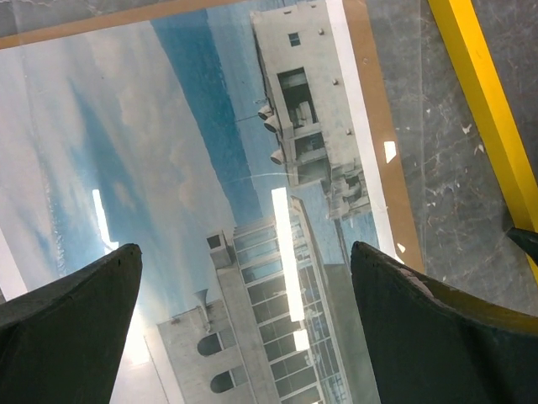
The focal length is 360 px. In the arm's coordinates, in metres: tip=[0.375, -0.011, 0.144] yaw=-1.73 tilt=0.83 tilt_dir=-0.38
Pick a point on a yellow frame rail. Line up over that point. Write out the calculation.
Yellow frame rail: pixel (521, 183)
Where the gripper would land: (204, 214)
Offset right in the picture ≈ 0.295 m
Offset up in the picture ≈ 0.021 m
Picture right, in the arm's axes = (cos(yaw), sin(yaw)) = (cos(-1.73), sin(-1.73)) = (-0.159, -0.987)
Picture up, in the arm's axes = (-sin(yaw), cos(yaw)) = (0.987, -0.159)
Move = offset right × picture right + offset up × picture up = 0.295 × (-0.159, -0.987) + 0.021 × (0.987, -0.159) = (-0.026, -0.295) m
Target = tip + move = (0.375, -0.011) + (-0.026, -0.295) = (0.349, -0.306) m
Distance to move = √((-0.026)² + (-0.295)²) = 0.296 m
Lined up before moving (within 0.02 m)? 0.296 ≥ 0.02, so no
